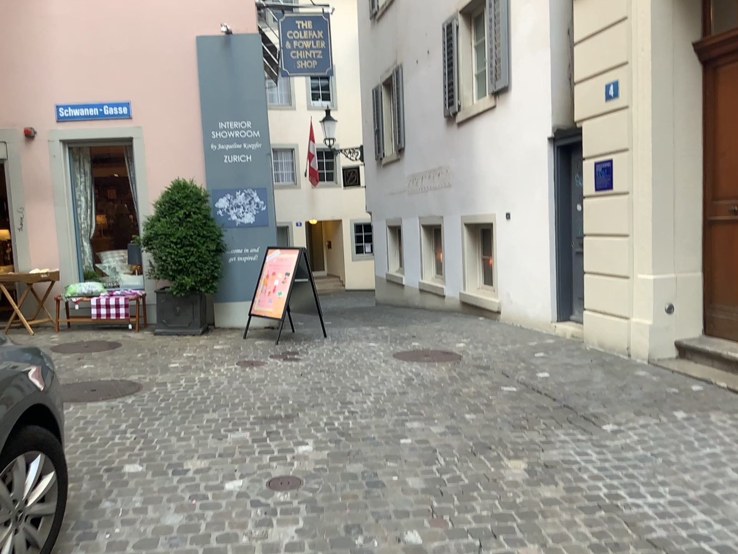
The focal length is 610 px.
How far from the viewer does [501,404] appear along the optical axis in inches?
169

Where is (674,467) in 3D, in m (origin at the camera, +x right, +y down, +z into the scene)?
(1.66, 1.01, 3.27)

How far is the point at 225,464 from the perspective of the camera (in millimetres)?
3244

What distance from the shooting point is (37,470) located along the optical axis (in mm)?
2297

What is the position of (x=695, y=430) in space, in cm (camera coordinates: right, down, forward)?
(204, 94, 376)

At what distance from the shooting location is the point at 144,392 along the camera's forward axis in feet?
14.7

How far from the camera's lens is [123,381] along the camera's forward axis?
4.76 meters

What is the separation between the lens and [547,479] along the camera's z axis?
3111 millimetres

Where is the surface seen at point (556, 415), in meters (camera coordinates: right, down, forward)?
(1.28, 0.91, 4.05)

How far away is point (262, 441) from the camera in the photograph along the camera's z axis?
357 cm

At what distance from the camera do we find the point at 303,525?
8.66ft

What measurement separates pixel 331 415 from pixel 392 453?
719mm

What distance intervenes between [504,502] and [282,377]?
96.2 inches

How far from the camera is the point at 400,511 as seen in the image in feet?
9.12
